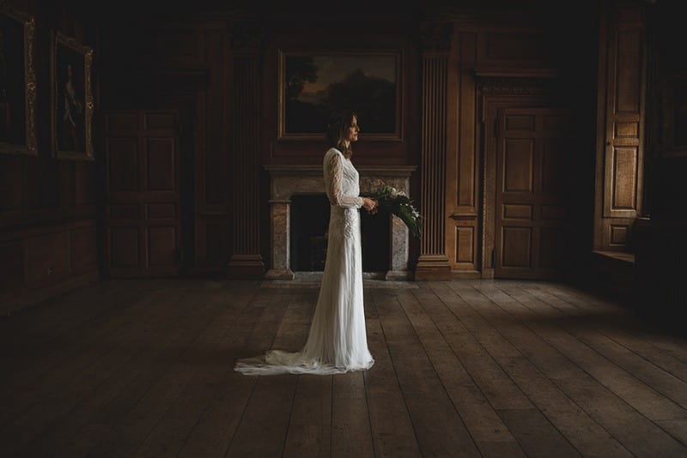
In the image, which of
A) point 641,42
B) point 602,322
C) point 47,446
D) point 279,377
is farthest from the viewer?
point 641,42

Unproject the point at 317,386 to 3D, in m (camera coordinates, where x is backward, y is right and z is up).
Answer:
(-3.98, -0.16, -0.95)

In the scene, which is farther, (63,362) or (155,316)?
(155,316)

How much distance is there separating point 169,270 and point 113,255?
2.38 ft

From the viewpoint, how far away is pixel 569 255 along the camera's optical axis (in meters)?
8.41

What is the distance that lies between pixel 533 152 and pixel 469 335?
388 cm

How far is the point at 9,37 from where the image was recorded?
6074mm

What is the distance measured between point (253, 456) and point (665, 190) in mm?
4874

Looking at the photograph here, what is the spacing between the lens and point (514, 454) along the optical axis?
2.93 m

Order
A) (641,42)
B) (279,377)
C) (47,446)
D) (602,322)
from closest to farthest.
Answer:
(47,446) < (279,377) < (602,322) < (641,42)

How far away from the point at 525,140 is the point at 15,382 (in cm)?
655

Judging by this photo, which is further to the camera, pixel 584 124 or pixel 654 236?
pixel 584 124

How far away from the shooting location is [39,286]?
6734mm

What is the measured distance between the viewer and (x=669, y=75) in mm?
6242

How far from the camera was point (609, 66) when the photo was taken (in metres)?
7.70

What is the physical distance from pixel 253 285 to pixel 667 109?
191 inches

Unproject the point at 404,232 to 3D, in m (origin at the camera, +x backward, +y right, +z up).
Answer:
(-8.55, 0.78, -0.04)

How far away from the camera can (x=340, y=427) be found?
3.29 meters

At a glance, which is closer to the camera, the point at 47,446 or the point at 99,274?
the point at 47,446

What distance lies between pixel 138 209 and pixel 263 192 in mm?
1593

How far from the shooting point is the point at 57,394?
377 centimetres

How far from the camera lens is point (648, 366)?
174 inches

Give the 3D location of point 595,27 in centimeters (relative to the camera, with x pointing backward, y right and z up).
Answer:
(-788, 300, 241)
